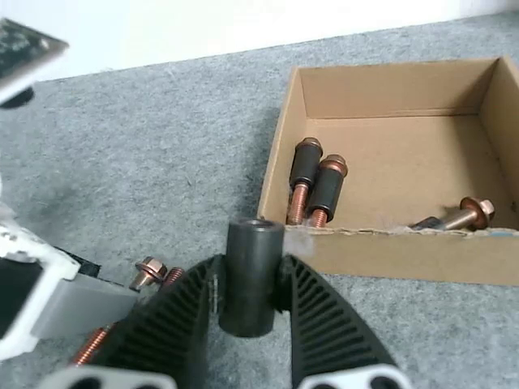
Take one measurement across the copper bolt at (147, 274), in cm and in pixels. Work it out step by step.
True size ≈ 1.6 cm
Edges: (138, 272), (163, 279)
Apparent size = sqrt((163 - 138)^2 + (279 - 272)^2) = 26 px
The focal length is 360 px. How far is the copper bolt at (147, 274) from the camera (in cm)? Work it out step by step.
Distance = focal length * true size / apparent size = 360 * 1.6 / 26 = 22.2 cm
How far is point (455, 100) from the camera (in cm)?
28.3
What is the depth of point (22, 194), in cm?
30.4
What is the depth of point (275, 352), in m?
0.187
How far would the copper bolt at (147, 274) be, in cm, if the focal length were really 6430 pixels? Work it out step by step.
Distance = focal length * true size / apparent size = 6430 * 1.6 / 26 = 395.7 cm
